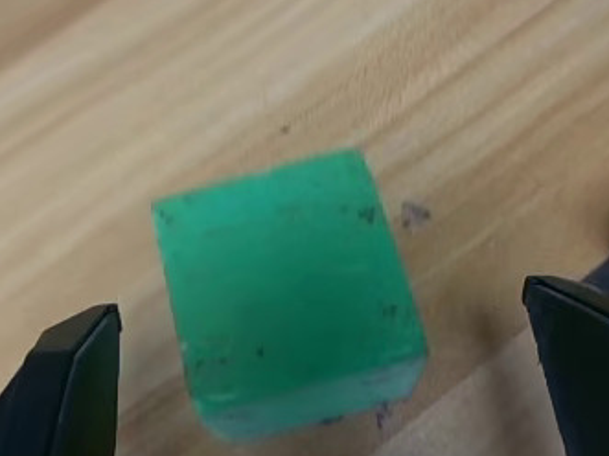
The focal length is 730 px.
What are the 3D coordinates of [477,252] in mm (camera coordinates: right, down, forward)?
(38, 6, 164)

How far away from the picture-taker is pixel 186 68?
189 mm

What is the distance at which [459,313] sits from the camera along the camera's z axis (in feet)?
0.519

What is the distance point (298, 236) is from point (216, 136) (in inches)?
2.50

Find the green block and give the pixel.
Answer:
(287, 295)

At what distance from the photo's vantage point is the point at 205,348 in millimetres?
117

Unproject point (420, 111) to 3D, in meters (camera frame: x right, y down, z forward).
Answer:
(0.027, -0.028, 0.180)

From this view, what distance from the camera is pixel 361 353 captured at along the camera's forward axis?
115 millimetres

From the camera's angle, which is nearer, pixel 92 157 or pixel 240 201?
pixel 240 201

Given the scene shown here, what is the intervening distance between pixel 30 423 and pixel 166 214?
0.052 meters

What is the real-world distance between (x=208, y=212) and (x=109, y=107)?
0.238ft

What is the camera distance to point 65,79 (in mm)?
189

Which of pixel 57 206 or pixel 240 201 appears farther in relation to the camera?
pixel 57 206

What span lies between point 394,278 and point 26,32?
133 mm

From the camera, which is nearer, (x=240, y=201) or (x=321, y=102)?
(x=240, y=201)

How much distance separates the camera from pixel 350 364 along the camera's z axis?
0.377 feet

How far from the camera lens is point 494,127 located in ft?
0.580

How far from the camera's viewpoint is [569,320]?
0.110m
